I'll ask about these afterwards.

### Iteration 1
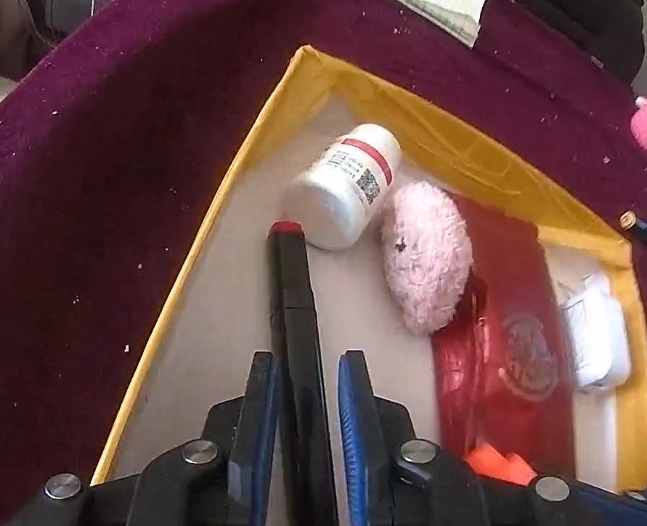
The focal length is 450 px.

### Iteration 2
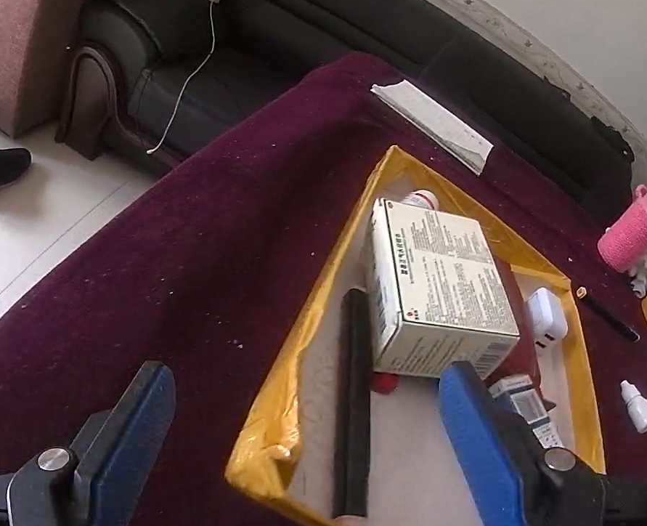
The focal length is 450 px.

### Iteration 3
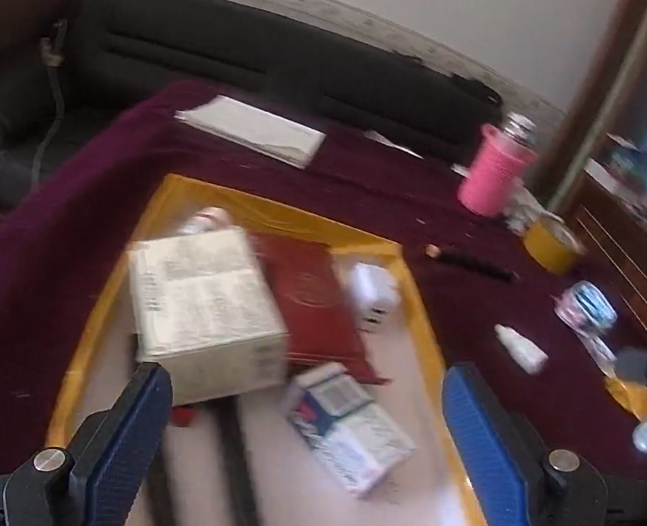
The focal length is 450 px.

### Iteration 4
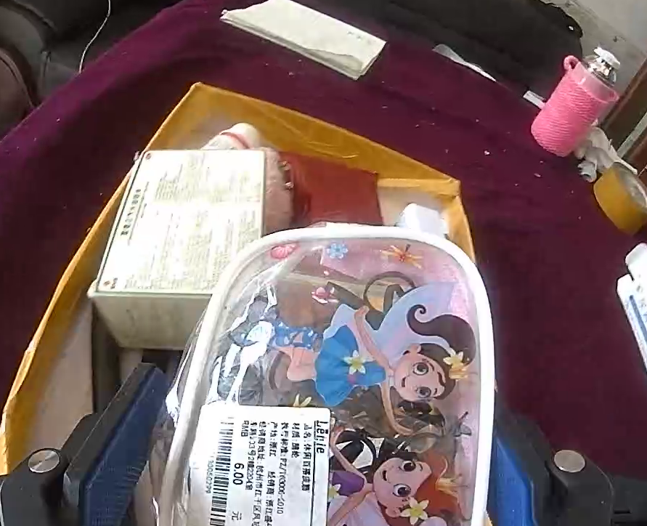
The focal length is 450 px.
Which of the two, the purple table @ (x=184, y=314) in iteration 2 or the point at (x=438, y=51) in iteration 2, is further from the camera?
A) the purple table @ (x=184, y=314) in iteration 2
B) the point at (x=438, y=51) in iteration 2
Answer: B) the point at (x=438, y=51) in iteration 2
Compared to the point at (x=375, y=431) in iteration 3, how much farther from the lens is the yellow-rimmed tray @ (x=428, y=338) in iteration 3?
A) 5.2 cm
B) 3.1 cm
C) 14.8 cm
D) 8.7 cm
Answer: D) 8.7 cm
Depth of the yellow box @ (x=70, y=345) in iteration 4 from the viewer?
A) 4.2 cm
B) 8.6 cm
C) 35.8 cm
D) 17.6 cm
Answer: D) 17.6 cm
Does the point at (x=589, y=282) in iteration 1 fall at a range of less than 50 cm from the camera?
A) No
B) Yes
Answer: B) Yes
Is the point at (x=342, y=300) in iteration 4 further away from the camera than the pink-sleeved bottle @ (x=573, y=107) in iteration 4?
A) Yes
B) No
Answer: B) No
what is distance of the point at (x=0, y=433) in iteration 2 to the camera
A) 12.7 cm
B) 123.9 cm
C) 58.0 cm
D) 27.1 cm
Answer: A) 12.7 cm
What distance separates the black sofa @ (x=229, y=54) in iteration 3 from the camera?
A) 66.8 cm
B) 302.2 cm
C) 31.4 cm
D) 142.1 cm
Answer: D) 142.1 cm
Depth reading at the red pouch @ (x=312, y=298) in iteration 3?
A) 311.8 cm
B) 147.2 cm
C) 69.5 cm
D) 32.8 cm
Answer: D) 32.8 cm
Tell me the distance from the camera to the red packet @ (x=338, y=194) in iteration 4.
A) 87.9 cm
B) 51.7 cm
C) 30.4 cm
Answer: C) 30.4 cm
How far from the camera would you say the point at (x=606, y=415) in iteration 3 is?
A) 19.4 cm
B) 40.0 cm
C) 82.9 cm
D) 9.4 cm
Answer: B) 40.0 cm
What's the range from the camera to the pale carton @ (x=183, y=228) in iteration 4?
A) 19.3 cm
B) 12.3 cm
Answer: A) 19.3 cm
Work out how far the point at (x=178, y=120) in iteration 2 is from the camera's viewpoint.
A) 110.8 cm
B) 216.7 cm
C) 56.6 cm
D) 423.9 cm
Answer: A) 110.8 cm
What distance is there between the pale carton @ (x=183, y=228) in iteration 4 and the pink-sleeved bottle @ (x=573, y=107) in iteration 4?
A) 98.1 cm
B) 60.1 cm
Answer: B) 60.1 cm
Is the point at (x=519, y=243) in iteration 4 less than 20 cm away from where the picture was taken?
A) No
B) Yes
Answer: A) No
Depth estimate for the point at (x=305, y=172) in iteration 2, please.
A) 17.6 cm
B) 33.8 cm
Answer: B) 33.8 cm
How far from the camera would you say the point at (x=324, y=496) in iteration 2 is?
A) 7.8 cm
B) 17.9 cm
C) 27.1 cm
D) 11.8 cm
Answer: B) 17.9 cm
